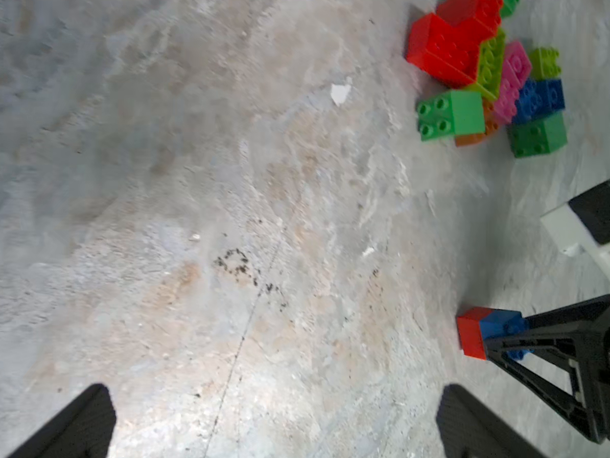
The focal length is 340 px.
<question>If I draw an arrow from the lego at (443, 51) to the gripper, does it point left or right?</question>
<answer>Left</answer>
<question>In the camera view, which side of the lime-green brick at (450, 115), right or left, faces toward the gripper?</question>
<answer>Left</answer>
